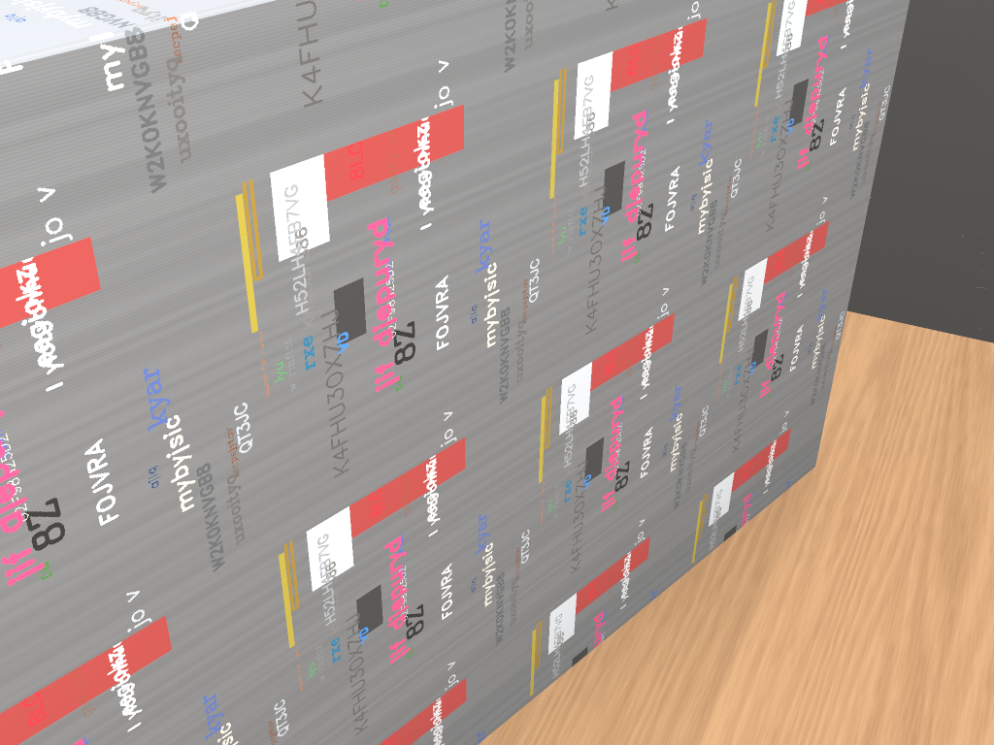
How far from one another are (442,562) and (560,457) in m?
0.037

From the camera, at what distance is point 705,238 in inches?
10.64

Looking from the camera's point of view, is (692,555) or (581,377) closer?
(581,377)

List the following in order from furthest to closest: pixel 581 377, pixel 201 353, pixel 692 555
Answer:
pixel 692 555
pixel 581 377
pixel 201 353

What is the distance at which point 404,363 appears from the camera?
0.689ft

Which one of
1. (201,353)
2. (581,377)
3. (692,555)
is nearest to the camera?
(201,353)

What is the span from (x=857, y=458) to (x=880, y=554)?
0.152 feet

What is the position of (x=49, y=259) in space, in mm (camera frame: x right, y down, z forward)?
(-57, -14, 151)

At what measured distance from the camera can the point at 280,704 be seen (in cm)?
22.3

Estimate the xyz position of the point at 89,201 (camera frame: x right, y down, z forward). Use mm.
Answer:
(-52, -22, 152)

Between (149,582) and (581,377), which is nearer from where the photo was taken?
(149,582)

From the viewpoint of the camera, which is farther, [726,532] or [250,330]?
[726,532]

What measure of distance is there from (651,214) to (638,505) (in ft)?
0.273

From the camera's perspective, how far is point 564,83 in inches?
8.34

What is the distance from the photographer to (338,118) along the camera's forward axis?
0.579ft

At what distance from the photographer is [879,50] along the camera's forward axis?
29.7 centimetres

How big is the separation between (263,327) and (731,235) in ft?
0.444

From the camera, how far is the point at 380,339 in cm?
20.3

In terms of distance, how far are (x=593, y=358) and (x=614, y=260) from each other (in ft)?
0.074

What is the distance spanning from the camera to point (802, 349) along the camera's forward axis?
13.21 inches

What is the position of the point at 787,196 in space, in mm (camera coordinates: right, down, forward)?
(72, -43, 292)

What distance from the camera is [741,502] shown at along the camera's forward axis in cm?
34.7

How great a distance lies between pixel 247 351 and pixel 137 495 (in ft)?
0.088
